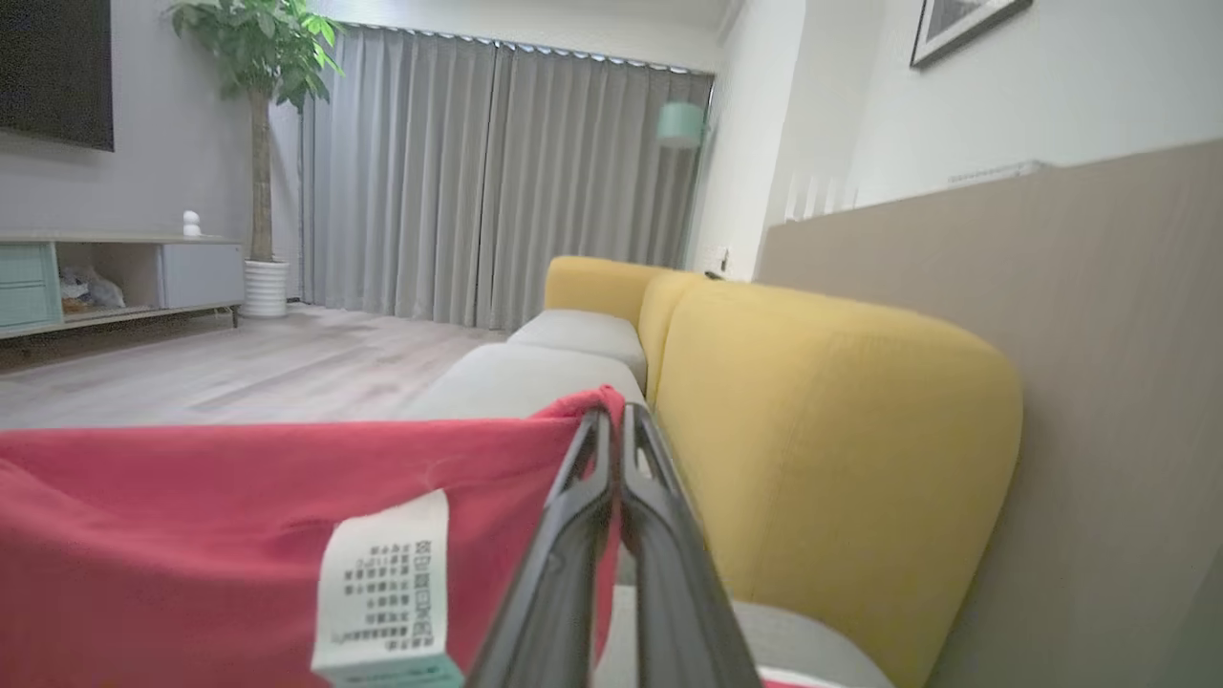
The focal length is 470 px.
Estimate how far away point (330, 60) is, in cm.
286.0
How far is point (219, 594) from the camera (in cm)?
9.8
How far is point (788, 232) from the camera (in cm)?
148.0
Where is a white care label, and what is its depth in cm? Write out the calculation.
Pixel: (379, 641)
Endpoints: (318, 600), (446, 589)
Apparent span = sqrt((446 - 318)^2 + (600 - 589)^2) = 128 px
Actual span ≈ 2.5 cm
Depth = focal length * actual span / apparent span = 470 * 2.5 / 128 = 9.2 cm
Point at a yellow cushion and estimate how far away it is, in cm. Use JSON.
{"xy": [838, 409], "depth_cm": 51.9}
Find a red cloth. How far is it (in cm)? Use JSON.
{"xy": [167, 522], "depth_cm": 10.6}
